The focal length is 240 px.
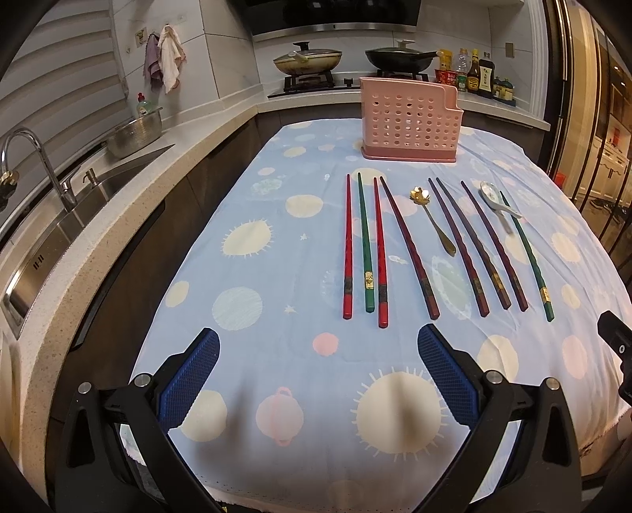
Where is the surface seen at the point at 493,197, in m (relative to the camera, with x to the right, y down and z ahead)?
(0.263, -0.087, 0.284)

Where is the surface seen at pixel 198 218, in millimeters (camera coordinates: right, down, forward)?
(-264, -85, 495)

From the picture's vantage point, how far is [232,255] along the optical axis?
0.262m

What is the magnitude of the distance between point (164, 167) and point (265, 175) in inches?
7.83

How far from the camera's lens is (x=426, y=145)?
37.0cm

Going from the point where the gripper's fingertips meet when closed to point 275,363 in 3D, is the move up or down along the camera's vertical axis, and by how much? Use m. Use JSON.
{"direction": "down", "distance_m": 0.047}

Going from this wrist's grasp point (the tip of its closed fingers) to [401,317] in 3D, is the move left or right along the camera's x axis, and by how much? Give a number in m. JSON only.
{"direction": "right", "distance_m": 0.071}

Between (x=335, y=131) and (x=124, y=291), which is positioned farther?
(x=335, y=131)

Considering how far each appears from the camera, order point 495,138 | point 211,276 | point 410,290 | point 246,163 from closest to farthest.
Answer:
point 410,290, point 211,276, point 495,138, point 246,163

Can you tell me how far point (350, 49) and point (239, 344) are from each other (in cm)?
146.9

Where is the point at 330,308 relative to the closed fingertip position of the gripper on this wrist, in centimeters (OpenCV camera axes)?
(1.2, 0.9, 7.2)

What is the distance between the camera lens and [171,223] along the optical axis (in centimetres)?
39.6

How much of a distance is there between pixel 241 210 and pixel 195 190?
0.791 ft

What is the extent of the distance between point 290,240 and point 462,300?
0.616ft

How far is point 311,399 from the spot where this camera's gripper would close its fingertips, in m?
0.068

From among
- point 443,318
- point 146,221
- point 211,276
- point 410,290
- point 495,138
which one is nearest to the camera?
point 443,318

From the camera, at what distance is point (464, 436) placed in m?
0.109

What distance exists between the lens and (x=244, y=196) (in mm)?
349

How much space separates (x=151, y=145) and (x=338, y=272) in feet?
2.652

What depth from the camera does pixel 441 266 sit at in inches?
8.64

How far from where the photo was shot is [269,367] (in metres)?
0.170

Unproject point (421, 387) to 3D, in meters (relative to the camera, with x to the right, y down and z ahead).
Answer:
(0.075, 0.094, 0.144)

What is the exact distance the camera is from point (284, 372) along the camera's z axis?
0.166 m

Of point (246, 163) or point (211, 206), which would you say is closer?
point (211, 206)

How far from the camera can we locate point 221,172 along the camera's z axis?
587mm

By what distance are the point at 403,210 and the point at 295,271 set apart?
15.6 centimetres

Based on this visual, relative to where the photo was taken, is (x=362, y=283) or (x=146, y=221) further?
(x=146, y=221)
